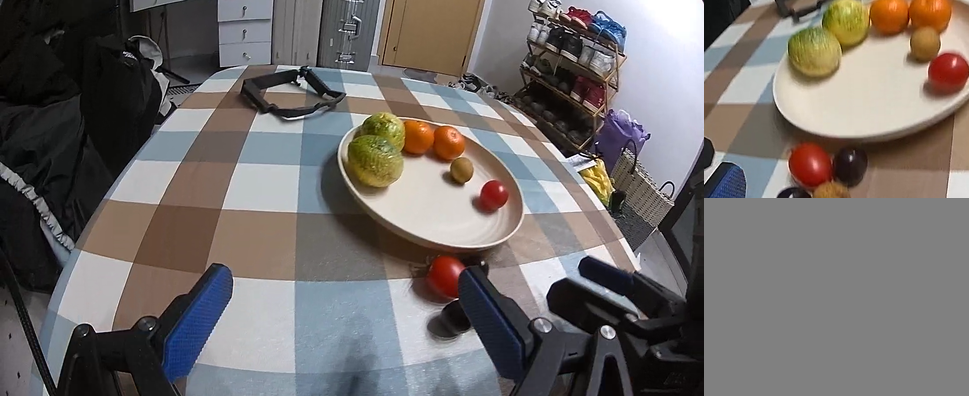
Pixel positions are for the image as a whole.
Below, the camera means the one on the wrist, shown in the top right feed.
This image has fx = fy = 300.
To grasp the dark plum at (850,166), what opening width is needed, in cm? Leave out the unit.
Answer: 2.3
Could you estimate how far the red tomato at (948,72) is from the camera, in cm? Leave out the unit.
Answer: 23.2
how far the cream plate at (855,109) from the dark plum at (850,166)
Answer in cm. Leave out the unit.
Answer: 7.2
